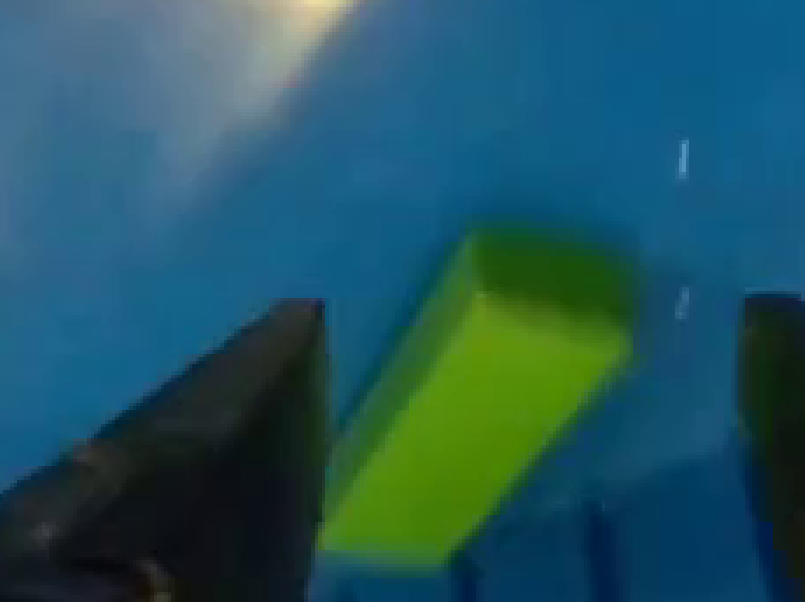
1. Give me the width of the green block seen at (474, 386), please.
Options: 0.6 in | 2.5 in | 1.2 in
1.2 in
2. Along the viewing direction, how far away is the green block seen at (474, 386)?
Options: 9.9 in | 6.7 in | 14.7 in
6.7 in
